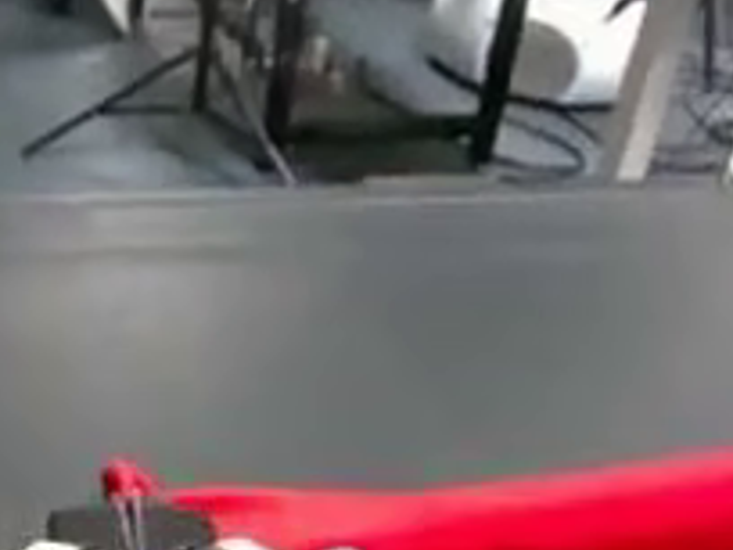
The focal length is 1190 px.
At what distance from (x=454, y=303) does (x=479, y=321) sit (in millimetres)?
14

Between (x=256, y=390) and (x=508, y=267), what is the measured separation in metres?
0.158

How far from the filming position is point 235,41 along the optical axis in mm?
2817

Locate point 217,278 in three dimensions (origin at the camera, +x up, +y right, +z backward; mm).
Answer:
(-1, -63, -495)

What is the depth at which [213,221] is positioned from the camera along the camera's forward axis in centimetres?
53.7

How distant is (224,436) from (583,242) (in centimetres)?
23.9

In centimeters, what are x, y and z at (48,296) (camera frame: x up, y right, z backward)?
(-0.9, -12.6, -45.9)

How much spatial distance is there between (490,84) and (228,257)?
7.263ft

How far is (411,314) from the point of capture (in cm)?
50.0

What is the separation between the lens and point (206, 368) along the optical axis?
44.0cm

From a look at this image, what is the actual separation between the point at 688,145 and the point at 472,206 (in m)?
2.506

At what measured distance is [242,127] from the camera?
2.715 metres

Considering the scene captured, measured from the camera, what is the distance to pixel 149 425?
0.403 m

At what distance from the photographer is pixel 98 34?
3.169m

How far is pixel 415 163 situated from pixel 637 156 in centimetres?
77.7

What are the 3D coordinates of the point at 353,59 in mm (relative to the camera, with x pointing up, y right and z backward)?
(584, -45, -3264)

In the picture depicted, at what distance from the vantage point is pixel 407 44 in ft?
11.228

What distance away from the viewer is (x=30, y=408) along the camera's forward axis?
397 mm
